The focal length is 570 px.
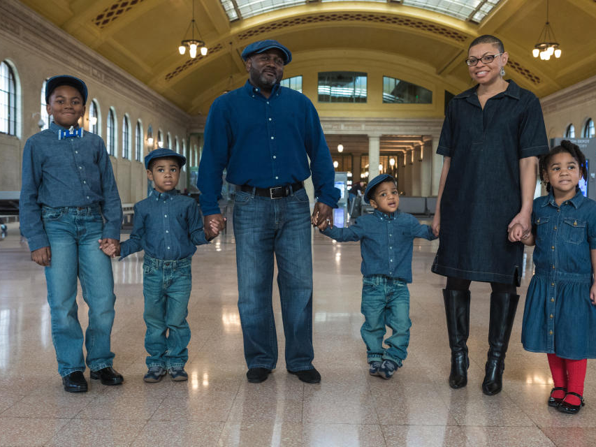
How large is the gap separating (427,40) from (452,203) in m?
30.3

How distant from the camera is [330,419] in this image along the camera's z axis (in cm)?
271

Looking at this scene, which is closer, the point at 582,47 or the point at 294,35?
the point at 582,47

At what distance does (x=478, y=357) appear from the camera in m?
3.77

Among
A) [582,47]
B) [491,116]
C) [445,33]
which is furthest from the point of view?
[445,33]

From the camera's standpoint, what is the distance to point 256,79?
10.5ft

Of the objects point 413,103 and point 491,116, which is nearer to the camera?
point 491,116

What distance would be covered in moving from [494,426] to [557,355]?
559 mm

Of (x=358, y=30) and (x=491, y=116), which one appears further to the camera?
(x=358, y=30)

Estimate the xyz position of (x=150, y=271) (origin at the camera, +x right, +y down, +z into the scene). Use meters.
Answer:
(-0.84, 0.27, 3.29)

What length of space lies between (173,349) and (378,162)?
110ft

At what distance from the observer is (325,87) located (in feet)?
121

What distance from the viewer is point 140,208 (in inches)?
132

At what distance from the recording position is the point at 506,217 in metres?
3.03

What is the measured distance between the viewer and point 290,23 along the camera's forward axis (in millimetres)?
28859

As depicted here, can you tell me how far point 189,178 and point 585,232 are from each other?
36962 millimetres

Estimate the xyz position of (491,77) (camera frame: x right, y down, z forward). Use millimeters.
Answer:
(1030, -775, 3058)

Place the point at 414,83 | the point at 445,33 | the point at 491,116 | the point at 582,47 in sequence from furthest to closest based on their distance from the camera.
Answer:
the point at 414,83 → the point at 445,33 → the point at 582,47 → the point at 491,116

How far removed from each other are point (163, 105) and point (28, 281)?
84.9 feet

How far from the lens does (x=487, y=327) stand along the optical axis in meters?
4.65

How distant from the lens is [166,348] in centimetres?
338

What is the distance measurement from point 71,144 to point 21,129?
52.4 ft

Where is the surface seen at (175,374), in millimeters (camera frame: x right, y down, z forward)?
(-696, 861, 3274)
